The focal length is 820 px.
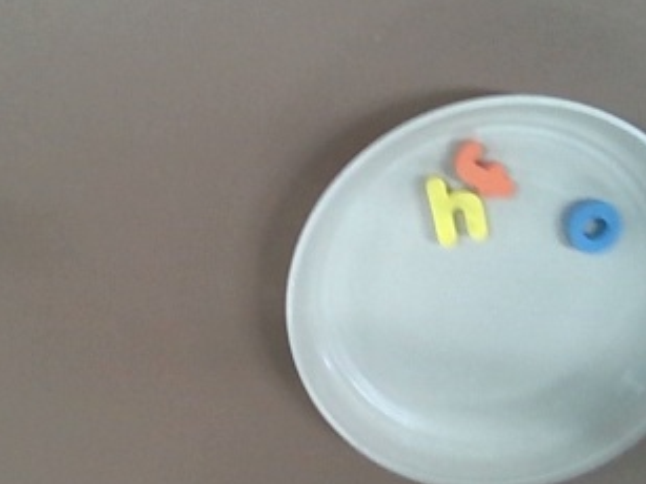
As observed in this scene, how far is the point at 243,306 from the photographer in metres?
0.410

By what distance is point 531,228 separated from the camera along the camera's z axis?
39.1 centimetres

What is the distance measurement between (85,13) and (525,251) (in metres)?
0.231

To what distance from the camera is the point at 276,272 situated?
0.404 meters

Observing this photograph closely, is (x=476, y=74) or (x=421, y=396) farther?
(x=421, y=396)

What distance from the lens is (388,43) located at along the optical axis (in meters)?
0.370

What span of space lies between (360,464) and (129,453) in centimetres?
12.7

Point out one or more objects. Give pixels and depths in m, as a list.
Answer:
- beige plate (506, 392): 0.420 m

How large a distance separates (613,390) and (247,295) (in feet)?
0.618

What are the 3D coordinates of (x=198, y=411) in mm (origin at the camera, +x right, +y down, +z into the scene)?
(-67, 91, 429)

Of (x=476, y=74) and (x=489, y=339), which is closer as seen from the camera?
(x=476, y=74)

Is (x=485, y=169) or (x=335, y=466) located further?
(x=335, y=466)

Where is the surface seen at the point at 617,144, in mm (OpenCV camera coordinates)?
(128, -42, 366)

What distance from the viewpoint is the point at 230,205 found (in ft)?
1.291

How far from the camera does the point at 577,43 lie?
369 millimetres

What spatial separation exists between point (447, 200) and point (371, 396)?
0.108m

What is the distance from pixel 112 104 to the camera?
0.379 meters

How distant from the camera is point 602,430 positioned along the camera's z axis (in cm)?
41.2
